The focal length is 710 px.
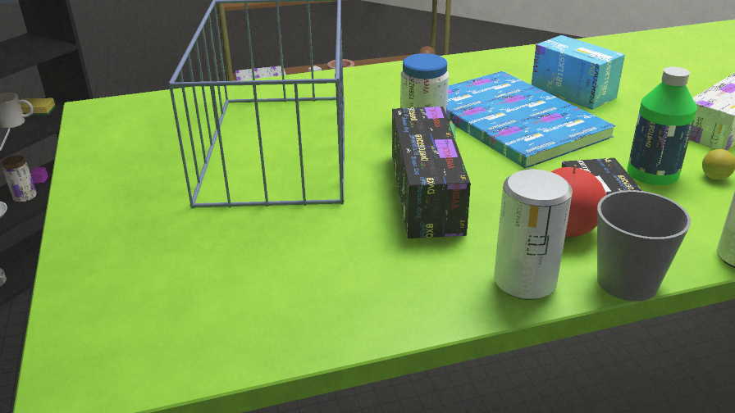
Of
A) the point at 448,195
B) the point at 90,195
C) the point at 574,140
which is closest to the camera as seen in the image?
the point at 448,195

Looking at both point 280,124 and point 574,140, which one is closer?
point 574,140

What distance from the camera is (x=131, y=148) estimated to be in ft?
3.36

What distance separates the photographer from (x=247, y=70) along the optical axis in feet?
9.08

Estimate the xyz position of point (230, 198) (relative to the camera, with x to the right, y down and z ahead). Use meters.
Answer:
(-0.171, -0.010, 0.882)

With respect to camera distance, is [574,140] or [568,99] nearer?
[574,140]

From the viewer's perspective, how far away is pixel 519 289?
0.72 meters

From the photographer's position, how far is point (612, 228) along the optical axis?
686 millimetres

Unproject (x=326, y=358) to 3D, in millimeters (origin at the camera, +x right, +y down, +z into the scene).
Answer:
(-38, 143, 665)

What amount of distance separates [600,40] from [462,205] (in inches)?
28.93

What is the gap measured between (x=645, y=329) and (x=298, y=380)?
160.1 cm

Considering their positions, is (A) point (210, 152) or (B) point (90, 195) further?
(A) point (210, 152)

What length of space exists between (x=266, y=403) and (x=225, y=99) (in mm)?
641

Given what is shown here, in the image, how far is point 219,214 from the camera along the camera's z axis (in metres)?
0.88

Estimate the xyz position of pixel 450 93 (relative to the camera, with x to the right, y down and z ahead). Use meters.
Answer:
(0.132, -0.181, 1.127)

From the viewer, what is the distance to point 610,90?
1121 millimetres

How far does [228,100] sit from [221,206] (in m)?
0.31

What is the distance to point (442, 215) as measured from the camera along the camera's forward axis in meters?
0.81

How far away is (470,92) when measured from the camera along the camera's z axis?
3.701ft

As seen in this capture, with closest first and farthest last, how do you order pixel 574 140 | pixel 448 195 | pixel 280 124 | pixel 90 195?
pixel 448 195 → pixel 90 195 → pixel 574 140 → pixel 280 124

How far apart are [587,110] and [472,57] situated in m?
0.28

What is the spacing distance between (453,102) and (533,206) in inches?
18.10

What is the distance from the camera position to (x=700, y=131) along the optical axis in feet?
3.28
